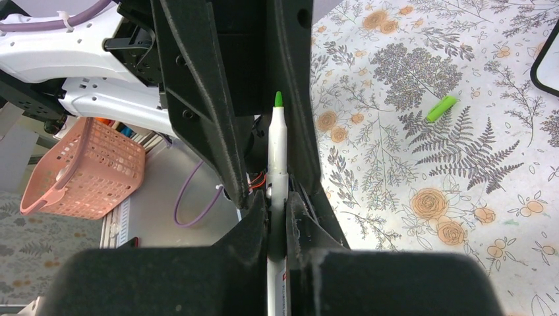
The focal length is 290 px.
The camera sees the point at (273, 137) at a depth of 12.6 cm.
Along the camera's viewing axis, the point at (271, 101) is 15.3 cm out.
Comparing the point at (503, 226) and the point at (333, 194), the smaller distance from the camera belongs to the point at (503, 226).
The point at (207, 234) and the point at (387, 203) differ in depth, and the closer of them is the point at (387, 203).
As far as I can tell, the point at (142, 118) is 39.8 cm from the camera.
The distance of the point at (207, 234) from the point at (503, 226) is about 45.1 cm.
